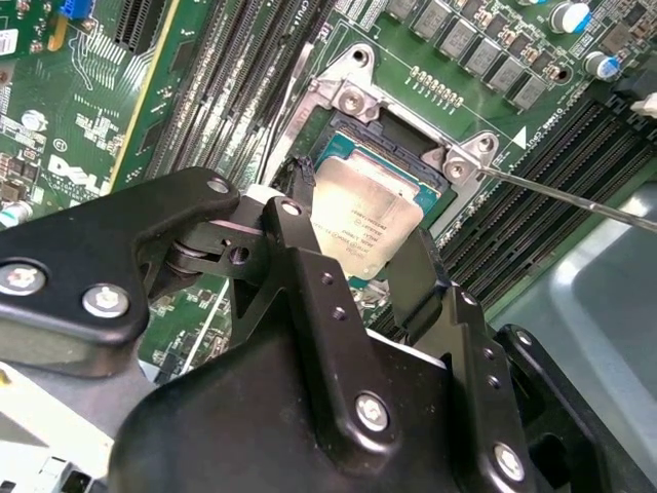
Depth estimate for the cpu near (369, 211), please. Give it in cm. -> Around 15.3 cm.
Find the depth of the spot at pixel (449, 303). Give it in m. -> Close to 0.121 m.
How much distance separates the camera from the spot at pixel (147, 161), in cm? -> Looks like 15.1 cm.
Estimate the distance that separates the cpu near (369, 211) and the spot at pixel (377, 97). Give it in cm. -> The distance is about 4.1 cm.
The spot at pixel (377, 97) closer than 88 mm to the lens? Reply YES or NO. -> NO
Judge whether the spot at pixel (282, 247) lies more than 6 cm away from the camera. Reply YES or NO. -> YES
